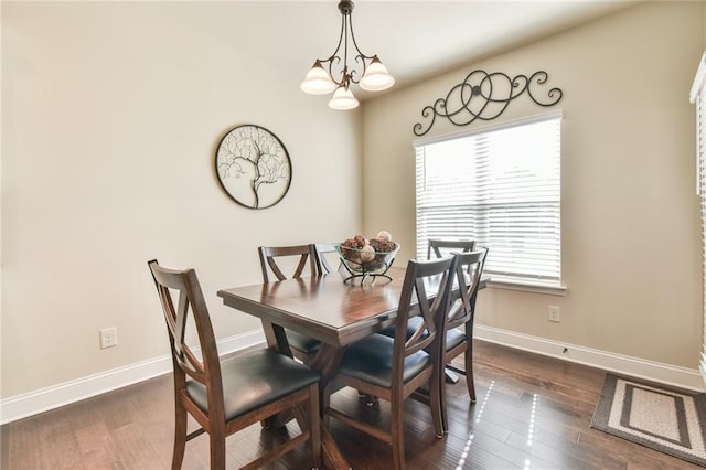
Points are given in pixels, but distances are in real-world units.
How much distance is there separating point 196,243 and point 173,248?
0.59ft

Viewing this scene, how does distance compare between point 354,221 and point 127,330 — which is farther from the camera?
point 354,221

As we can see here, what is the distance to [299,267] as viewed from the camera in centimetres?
231

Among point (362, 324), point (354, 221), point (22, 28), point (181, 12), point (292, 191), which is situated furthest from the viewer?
point (354, 221)

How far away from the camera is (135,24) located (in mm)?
2307

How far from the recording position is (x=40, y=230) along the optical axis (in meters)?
1.96

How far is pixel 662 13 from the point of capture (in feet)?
7.25

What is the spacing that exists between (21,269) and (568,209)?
12.3ft

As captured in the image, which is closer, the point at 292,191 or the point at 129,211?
the point at 129,211

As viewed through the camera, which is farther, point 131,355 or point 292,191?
point 292,191

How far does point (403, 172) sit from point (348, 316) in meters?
2.69

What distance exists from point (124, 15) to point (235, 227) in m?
1.67

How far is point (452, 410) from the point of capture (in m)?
1.92

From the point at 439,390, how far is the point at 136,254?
2.19 metres

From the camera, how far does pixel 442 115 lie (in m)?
3.32

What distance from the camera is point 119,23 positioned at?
7.36 feet

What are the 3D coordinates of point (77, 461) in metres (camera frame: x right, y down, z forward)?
(-1.29, 1.07, 1.54)

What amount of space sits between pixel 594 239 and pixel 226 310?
3.02 m

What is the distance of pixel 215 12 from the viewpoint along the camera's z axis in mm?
2389

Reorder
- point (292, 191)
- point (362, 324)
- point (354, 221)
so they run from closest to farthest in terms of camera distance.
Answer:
point (362, 324) → point (292, 191) → point (354, 221)

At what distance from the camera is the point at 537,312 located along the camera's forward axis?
109 inches

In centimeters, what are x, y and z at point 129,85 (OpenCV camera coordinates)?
(-156, -105, 229)

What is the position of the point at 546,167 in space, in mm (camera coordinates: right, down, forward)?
(1599, -560, 2703)
